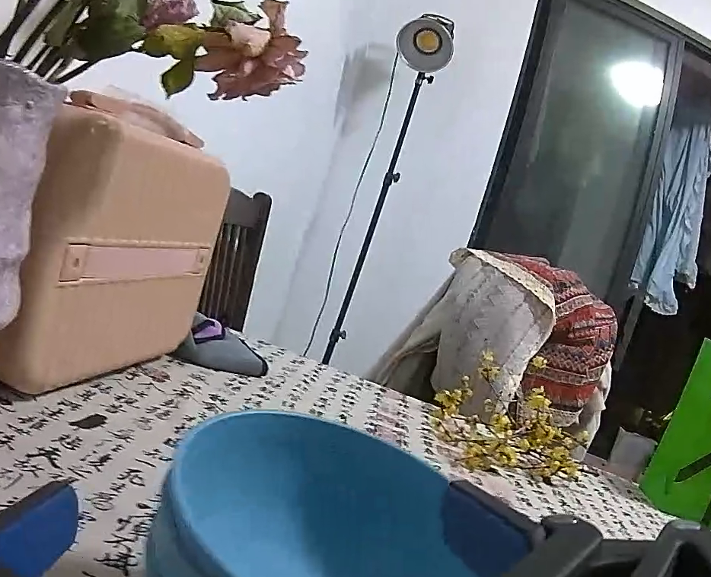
1. What's the depth to the spot at pixel 113,49?
0.30 metres.
2. From where this photo was taken, how far away is the spot at pixel 639,319?
3.12 metres.
3. Pick the nearer of the spot at pixel 632,224 and the spot at pixel 521,501.
The spot at pixel 521,501.
4. Which of the spot at pixel 505,188 or the spot at pixel 77,426 is the shorter distance from the camera?
The spot at pixel 77,426.
5. Estimate how far from the lens the spot at pixel 693,318 is.
3.13 metres.
